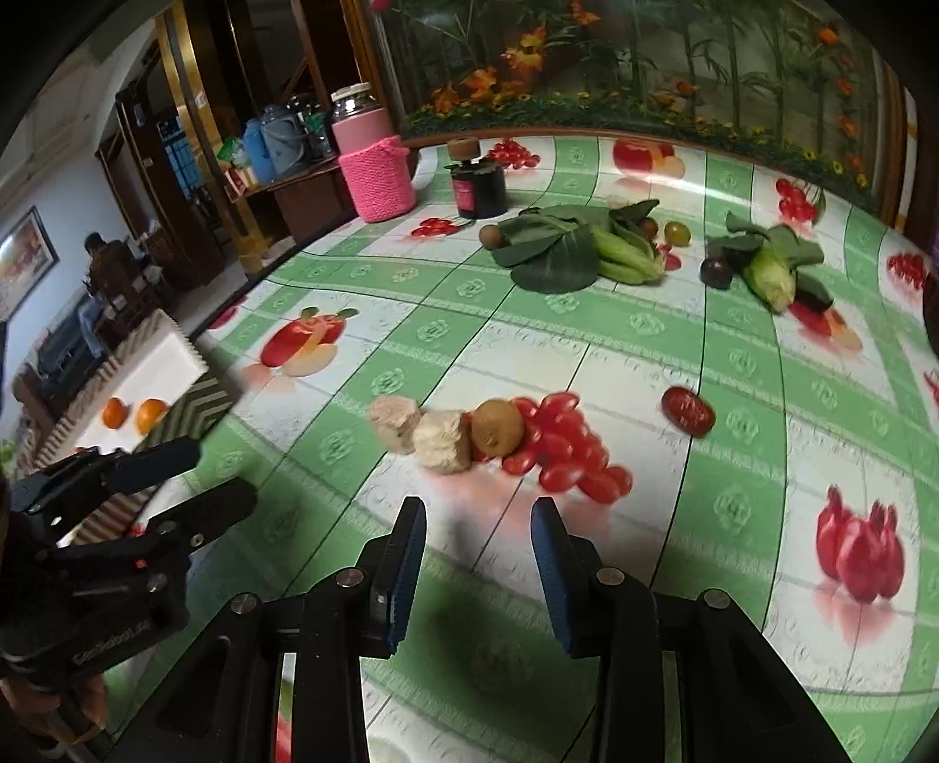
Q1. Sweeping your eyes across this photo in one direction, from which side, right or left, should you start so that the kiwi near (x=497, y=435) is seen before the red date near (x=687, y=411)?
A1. Left.

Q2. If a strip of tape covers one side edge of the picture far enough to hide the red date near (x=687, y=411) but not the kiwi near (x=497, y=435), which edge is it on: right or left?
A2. Right.

